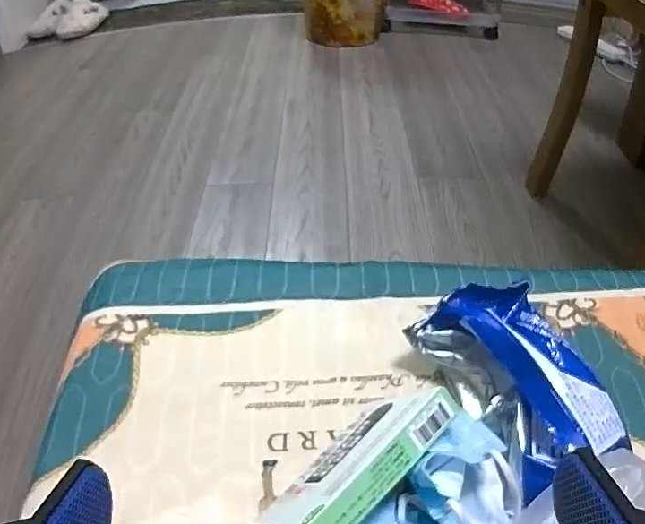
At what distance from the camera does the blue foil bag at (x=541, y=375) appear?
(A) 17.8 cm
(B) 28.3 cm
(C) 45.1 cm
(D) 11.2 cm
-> B
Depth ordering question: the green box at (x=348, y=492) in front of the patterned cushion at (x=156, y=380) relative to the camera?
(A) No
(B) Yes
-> B
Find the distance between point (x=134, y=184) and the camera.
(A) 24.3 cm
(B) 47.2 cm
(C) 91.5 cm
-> C
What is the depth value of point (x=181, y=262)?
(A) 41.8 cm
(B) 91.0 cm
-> A
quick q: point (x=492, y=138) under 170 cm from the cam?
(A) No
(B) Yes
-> B
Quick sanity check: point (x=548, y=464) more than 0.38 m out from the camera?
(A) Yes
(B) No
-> B
